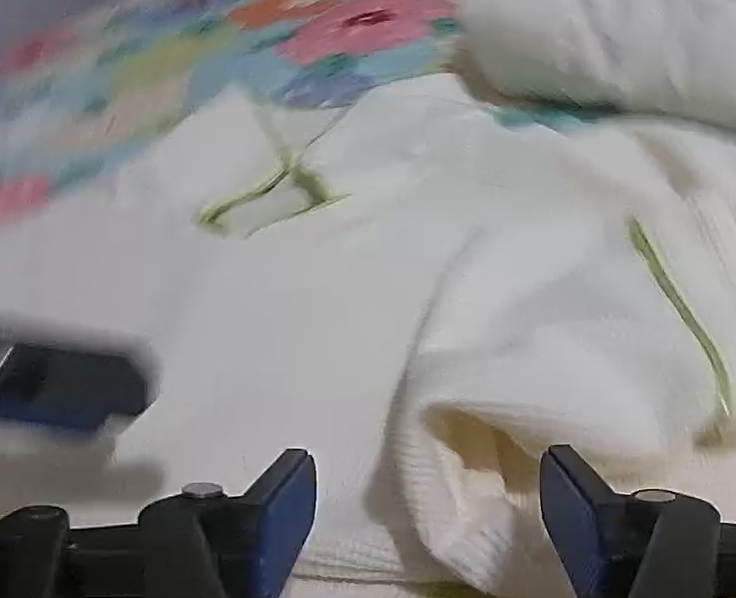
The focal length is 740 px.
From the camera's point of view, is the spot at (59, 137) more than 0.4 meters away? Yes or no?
Yes.
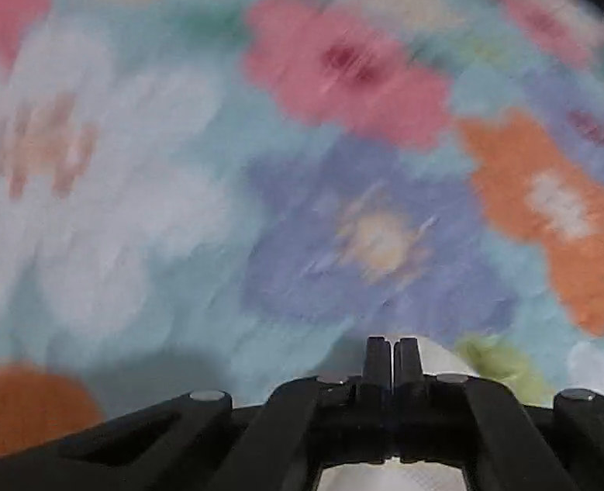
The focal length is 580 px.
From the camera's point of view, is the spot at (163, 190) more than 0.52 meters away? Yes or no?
No.
